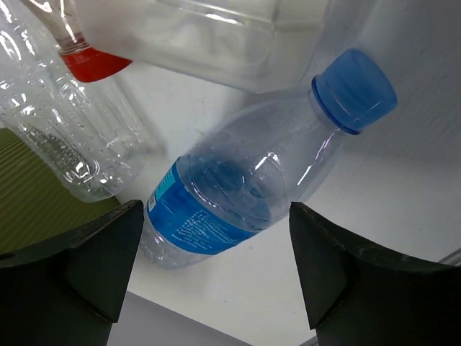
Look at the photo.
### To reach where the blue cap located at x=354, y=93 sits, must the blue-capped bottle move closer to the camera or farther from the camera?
closer

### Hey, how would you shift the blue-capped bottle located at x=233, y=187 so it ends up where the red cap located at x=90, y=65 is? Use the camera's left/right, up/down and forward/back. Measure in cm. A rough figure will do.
8 left, 7 up, 2 back

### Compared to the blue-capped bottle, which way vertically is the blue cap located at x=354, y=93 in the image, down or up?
up

